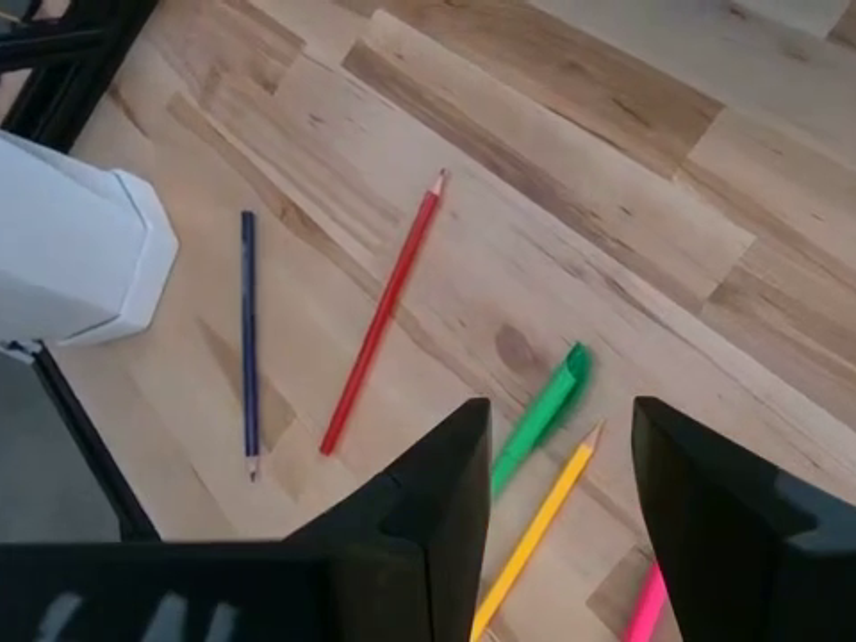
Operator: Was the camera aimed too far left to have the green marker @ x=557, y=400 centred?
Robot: Yes.
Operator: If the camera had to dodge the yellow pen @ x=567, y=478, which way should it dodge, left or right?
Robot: Left.
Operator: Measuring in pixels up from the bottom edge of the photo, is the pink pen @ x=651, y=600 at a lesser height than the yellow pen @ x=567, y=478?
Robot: Yes.
